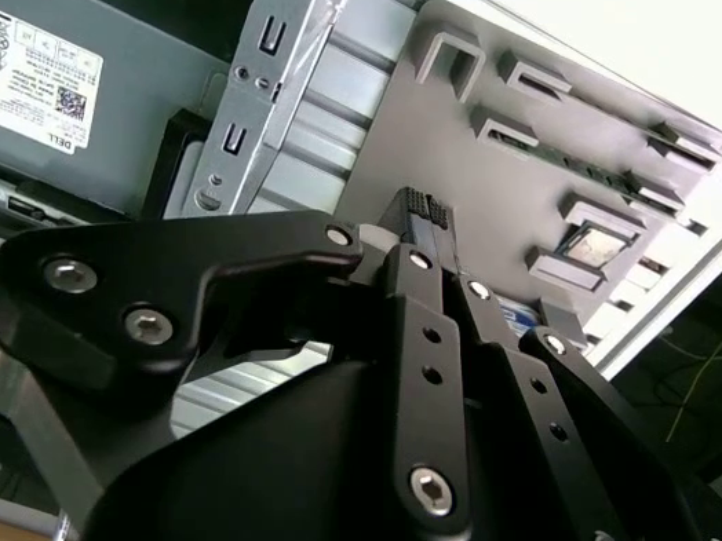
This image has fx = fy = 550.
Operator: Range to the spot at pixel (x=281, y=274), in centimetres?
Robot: 10.3 centimetres
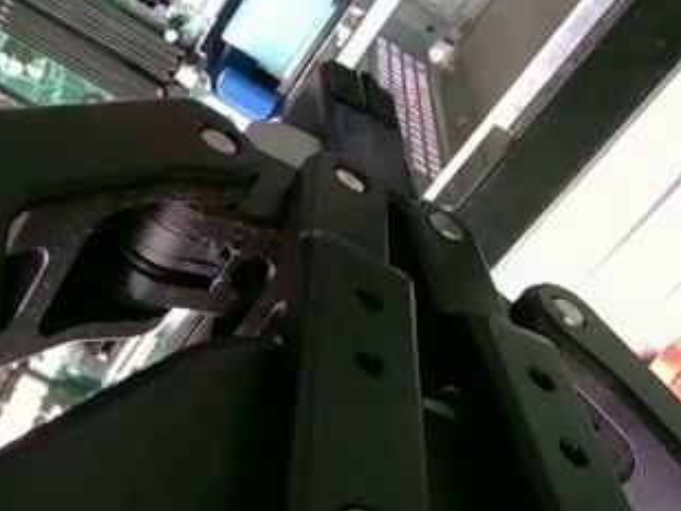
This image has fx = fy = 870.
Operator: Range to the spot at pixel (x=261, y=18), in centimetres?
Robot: 22.6 centimetres
